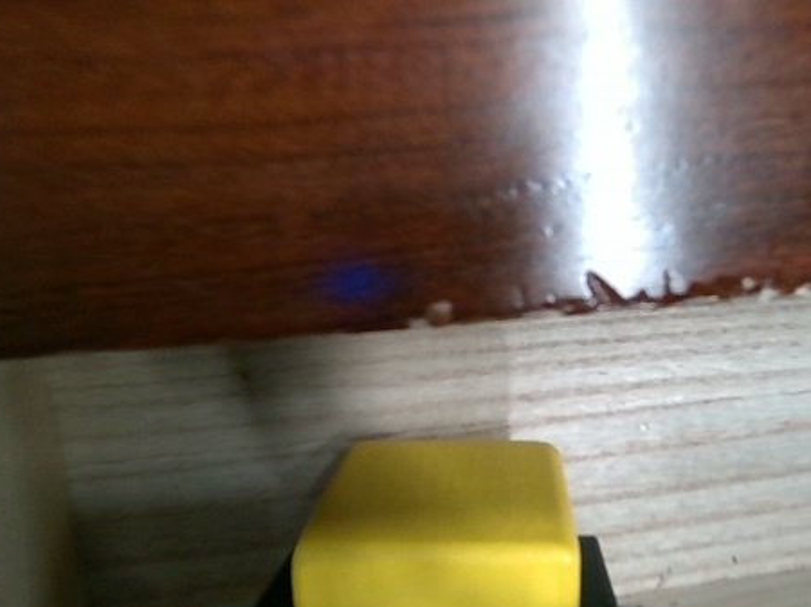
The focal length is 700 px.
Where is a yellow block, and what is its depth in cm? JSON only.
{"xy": [437, 559], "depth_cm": 11.7}
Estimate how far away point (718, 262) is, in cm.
10.2
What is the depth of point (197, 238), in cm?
9.2
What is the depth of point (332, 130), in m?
0.09
